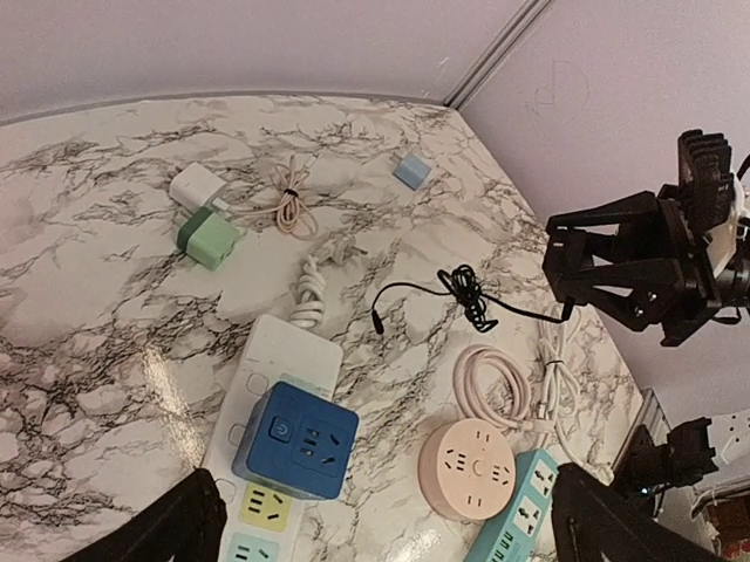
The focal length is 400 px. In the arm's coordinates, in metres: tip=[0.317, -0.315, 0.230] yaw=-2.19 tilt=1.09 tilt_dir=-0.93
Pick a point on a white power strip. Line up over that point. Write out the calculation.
White power strip: at (264, 518)
Where the gripper would land: (246, 502)
Gap right in the image ≈ 0.013 m
Gap up in the image ≈ -0.009 m
Image right, in the arm's axes = (cos(yaw), sin(yaw)) = (cos(-2.19), sin(-2.19)) = (-0.580, -0.814)
Image up, in the arm's axes = (-sin(yaw), cos(yaw)) = (0.814, -0.580)
Move = gap right × image right + gap up × image up = 0.013 × (-0.580, -0.814) + (-0.009) × (0.814, -0.580) = (-0.015, -0.005) m
Goal = tip + move = (0.317, -0.315) + (-0.015, -0.005) = (0.302, -0.320) m
Length of the move = √((-0.015)² + (-0.005)²) = 0.016 m
Already lined up (within 0.02 m)? 0.016 < 0.02, so yes
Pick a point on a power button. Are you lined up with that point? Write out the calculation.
Power button: at (279, 432)
Where the gripper would land: (246, 502)
Gap right in the image ≈ 0.003 m
Gap up in the image ≈ 0.042 m
Image right, in the arm's axes = (cos(yaw), sin(yaw)) = (cos(-2.19), sin(-2.19)) = (-0.580, -0.814)
Image up, in the arm's axes = (-sin(yaw), cos(yaw)) = (0.814, -0.580)
Move = gap right × image right + gap up × image up = 0.003 × (-0.580, -0.814) + 0.042 × (0.814, -0.580) = (0.032, -0.027) m
Goal = tip + move = (0.317, -0.315) + (0.032, -0.027) = (0.349, -0.342) m
Length of the move = √(0.032² + (-0.027)²) = 0.042 m
Lined up (within 0.02 m)? 0.042 ≥ 0.02, so no
